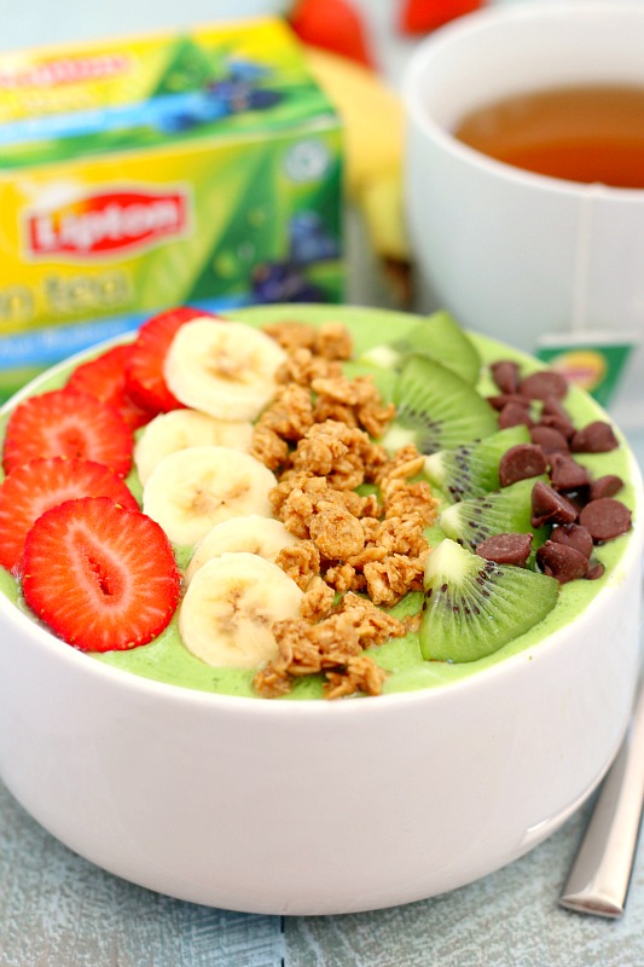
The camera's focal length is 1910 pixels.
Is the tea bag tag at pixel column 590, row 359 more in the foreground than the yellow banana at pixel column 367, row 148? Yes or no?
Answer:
yes
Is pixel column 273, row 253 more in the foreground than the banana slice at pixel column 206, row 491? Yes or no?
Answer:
no
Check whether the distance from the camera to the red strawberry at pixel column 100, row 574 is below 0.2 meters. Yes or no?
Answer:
no
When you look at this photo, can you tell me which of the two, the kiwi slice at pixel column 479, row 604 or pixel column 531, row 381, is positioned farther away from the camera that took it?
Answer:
pixel column 531, row 381
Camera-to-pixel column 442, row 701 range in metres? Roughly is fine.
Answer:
about 0.38 meters
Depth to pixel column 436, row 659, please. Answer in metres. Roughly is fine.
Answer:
about 0.39 meters
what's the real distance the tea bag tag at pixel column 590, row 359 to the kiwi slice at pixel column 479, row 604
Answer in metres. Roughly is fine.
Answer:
about 0.15 meters
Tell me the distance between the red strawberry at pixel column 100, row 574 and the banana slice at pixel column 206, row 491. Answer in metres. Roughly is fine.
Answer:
about 0.04 meters
